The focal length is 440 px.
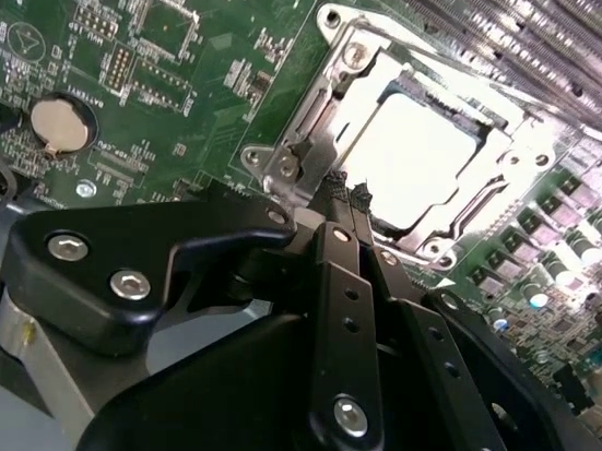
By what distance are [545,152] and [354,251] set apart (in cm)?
9.6

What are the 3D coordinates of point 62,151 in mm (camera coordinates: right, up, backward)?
(-88, 28, -161)

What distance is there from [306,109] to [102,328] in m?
0.107

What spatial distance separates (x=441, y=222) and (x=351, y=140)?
0.168 feet

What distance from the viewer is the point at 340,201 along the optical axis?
144 millimetres

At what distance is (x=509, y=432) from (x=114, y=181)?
0.158 meters

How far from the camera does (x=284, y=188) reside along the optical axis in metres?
0.167

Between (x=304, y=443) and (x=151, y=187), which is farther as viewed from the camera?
(x=151, y=187)

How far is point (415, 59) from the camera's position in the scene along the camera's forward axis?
5.63 inches

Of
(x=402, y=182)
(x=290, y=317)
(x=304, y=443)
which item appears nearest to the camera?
(x=304, y=443)

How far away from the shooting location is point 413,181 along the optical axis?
0.528ft

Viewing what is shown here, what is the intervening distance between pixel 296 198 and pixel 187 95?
0.178 feet

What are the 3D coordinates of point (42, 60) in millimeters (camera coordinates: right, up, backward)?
(-89, 57, -150)

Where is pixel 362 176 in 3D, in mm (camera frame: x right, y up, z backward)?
(23, 18, -160)

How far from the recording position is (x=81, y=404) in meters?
0.063

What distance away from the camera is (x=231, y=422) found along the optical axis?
0.061 meters

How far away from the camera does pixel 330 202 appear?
0.141 m

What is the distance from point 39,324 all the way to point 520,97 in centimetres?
15.5

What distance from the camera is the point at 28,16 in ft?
0.468

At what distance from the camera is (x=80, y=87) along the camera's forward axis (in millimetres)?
154

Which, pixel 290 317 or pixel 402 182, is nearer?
pixel 290 317

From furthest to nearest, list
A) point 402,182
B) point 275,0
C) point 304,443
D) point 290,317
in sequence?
point 402,182 → point 275,0 → point 290,317 → point 304,443

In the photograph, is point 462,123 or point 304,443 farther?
point 462,123
